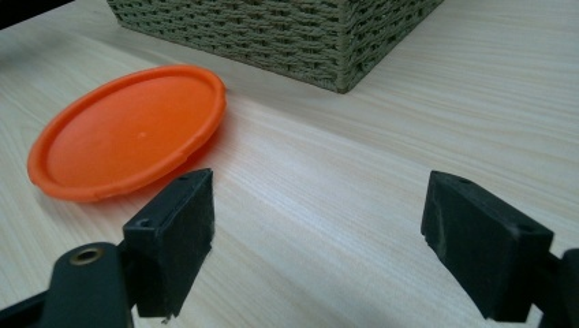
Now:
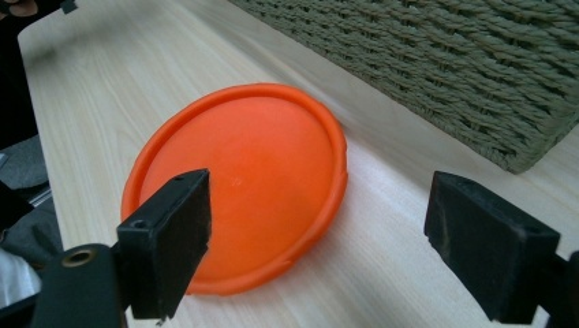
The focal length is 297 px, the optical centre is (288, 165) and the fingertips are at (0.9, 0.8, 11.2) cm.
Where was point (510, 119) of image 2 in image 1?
[324, 51]
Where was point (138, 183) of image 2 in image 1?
[43, 154]
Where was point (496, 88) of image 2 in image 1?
[310, 30]
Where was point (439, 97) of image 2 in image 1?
[286, 52]
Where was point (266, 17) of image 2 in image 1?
[164, 33]
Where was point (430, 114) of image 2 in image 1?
[287, 69]
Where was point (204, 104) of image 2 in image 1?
[106, 89]
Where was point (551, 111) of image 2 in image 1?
[337, 33]
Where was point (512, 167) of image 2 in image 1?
[339, 86]
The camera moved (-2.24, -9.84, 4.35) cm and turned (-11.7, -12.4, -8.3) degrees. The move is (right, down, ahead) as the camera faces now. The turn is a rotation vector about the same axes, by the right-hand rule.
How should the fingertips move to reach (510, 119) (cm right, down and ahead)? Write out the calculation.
Same point in image 1: (324, 51)
Lens distortion: small
With the camera's turn undone = (324, 51) rotated by (11.7, 12.4, 8.3) degrees = (425, -23)
Parallax in y = -23 - 119 = -142 px
Pixels from centre = -23 - 165 = -188 px
Depth = (focal length * move down - pixels from centre * move ahead) / parallax = (297 * (-9.84) - (-188) * 4.35) / (-142) = (-2922.48 - (-817.8)) / (-142) = -2104.68 / (-142) = 14.8 cm
Right of the camera = (x - centre x) * depth / focal length = (510 - 288) * 14.8 / 297 = 11.1 cm
Down from the camera = (y - centre y) * depth / focal length = (119 - 165) * 14.8 / 297 = -2.3 cm
Offset = (right, down, depth) - fingertips = (11.1, -2.3, 14.8) - (0.9, 0.8, 11.2) = (10.2, -3.1, 3.6) cm
If I closed now, would that point be between the fingertips? no
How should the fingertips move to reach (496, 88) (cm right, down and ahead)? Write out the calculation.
Same point in image 1: (310, 30)
Lens distortion: small
With the camera's turn undone = (310, 30) rotated by (11.7, 12.4, 8.3) degrees = (412, -51)
Parallax in y = -51 - 88 = -139 px
Pixels from centre = -51 - 165 = -216 px
Depth = (focal length * move down - pixels from centre * move ahead) / parallax = (297 * (-9.84) - (-216) * 4.35) / (-139) = (-2922.48 - (-939.6)) / (-139) = -1982.88 / (-139) = 14.3 cm
Right of the camera = (x - centre x) * depth / focal length = (496 - 288) * 14.3 / 297 = 10.0 cm
Down from the camera = (y - centre y) * depth / focal length = (88 - 165) * 14.3 / 297 = -3.7 cm
Offset = (right, down, depth) - fingertips = (10.0, -3.7, 14.3) - (0.9, 0.8, 11.2) = (9.1, -4.5, 3.1) cm
If I closed now, would that point be between the fingertips? no
